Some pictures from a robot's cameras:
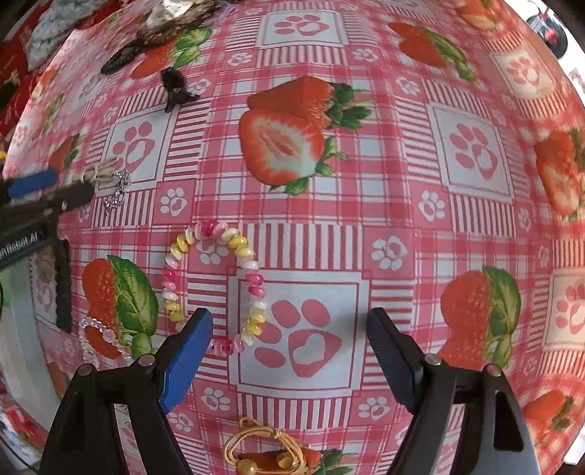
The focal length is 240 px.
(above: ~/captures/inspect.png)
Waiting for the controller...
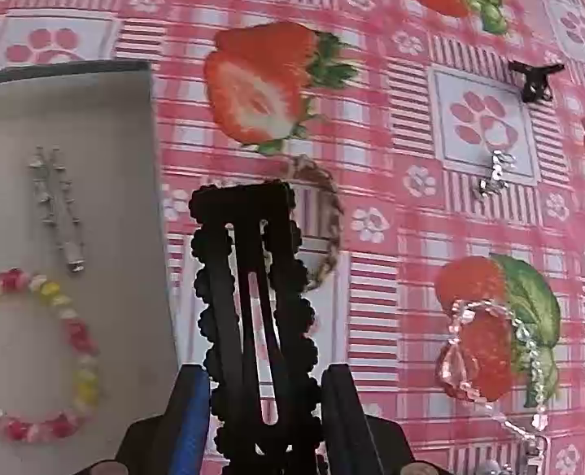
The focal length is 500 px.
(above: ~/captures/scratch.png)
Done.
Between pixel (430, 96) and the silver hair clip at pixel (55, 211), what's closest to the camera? the silver hair clip at pixel (55, 211)
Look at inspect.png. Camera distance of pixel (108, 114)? ~15.0 centimeters
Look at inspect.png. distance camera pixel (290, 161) ~13.1 centimeters
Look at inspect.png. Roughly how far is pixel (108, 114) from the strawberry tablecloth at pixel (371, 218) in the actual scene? ~24.3 centimeters
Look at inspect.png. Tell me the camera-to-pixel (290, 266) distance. ~12.3 centimeters
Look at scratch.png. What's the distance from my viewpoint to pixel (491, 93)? ~29.5 centimeters
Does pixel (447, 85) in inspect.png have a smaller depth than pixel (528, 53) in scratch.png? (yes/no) yes
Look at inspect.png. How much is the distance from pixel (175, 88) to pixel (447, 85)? ~20.9 centimeters
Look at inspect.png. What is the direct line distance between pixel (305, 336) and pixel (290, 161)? ~9.7 centimeters
